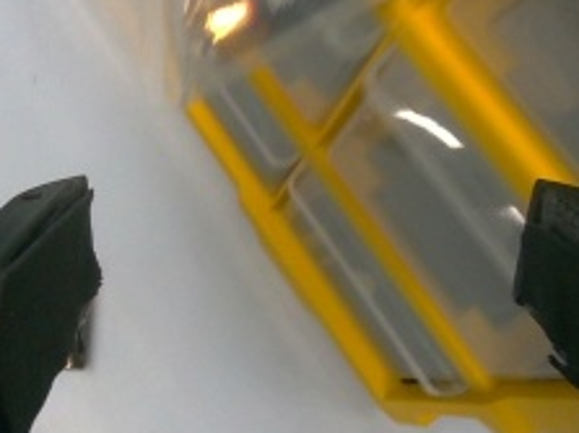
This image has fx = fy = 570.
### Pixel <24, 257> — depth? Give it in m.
0.070 metres from the camera.

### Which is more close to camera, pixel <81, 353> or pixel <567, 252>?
Pixel <567, 252> is closest.

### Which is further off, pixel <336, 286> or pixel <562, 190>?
I think pixel <336, 286>.

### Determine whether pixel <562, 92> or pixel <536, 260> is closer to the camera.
Pixel <536, 260> is closer.

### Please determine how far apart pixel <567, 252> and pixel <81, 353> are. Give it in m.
Around 0.278 metres, point to point.

